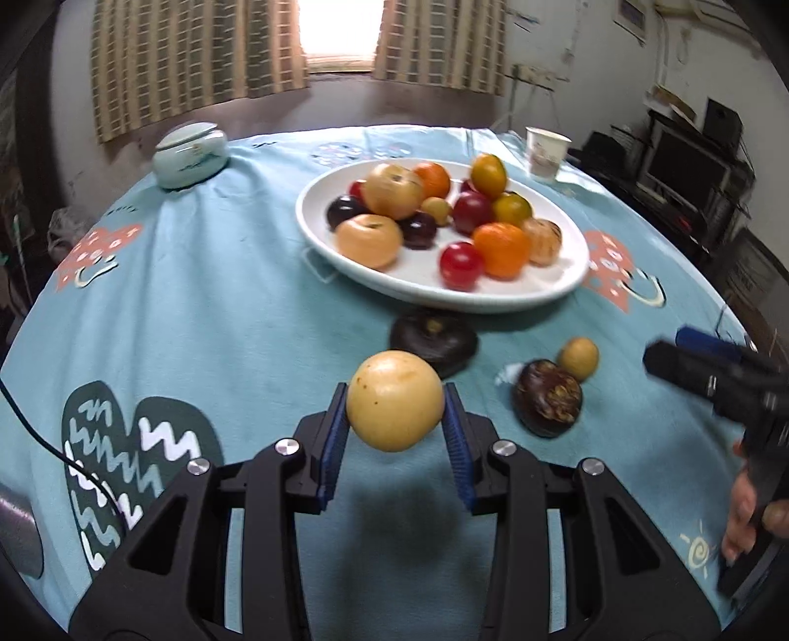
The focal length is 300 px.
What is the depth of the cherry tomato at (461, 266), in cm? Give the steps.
Real size ~ 3.0 cm
Edges: (439, 266), (484, 266)
Apparent size = 484 - 439 = 45 px
Depth = focal length * real size / apparent size = 300 * 3.0 / 45 = 20.0 cm
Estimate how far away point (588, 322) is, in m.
0.201
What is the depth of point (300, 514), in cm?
10.7
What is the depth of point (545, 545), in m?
0.042
